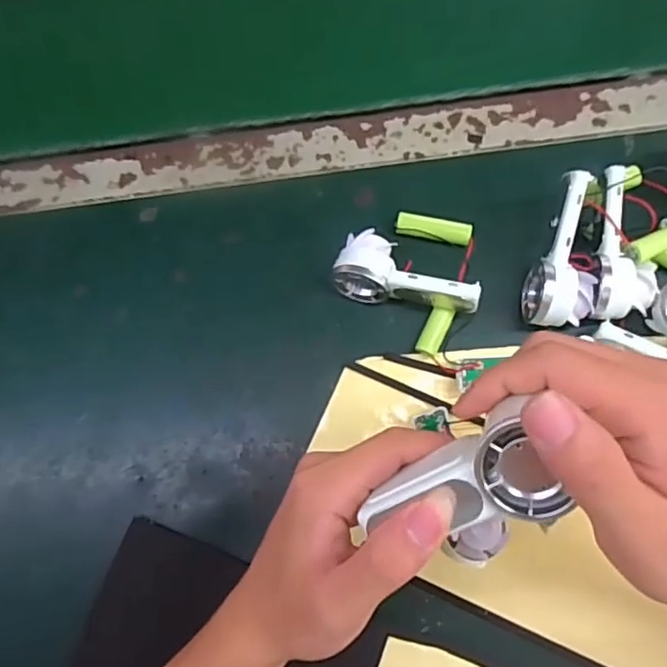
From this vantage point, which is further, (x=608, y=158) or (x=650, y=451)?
(x=608, y=158)

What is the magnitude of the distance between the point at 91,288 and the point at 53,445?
0.111 meters

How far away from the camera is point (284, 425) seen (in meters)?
0.384

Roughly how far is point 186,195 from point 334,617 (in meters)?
0.310

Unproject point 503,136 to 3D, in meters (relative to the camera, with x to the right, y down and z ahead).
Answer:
(0.121, -0.141, 0.423)

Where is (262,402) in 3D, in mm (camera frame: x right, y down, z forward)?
(-48, 46, 389)

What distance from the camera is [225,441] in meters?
0.385

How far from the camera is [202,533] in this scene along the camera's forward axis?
1.220 feet

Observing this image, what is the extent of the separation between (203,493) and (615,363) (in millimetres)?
264

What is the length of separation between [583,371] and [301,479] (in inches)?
4.92

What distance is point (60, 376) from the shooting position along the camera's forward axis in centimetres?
39.6

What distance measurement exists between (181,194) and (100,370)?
0.454ft

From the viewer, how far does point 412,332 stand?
38.9 centimetres

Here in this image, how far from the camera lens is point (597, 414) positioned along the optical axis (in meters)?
0.217

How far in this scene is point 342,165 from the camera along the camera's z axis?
0.427m

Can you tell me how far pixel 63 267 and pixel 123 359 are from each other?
3.30 inches

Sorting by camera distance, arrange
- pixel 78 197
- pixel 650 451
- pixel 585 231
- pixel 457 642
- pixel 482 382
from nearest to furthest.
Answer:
pixel 650 451 → pixel 482 382 → pixel 457 642 → pixel 585 231 → pixel 78 197

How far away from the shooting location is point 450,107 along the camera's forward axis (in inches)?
16.98

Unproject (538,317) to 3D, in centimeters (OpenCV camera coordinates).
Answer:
(12.6, -1.0, 36.4)

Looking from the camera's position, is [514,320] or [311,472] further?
[514,320]

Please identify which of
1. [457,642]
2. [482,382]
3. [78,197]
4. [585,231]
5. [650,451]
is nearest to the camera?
[650,451]

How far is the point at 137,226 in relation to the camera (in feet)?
1.379
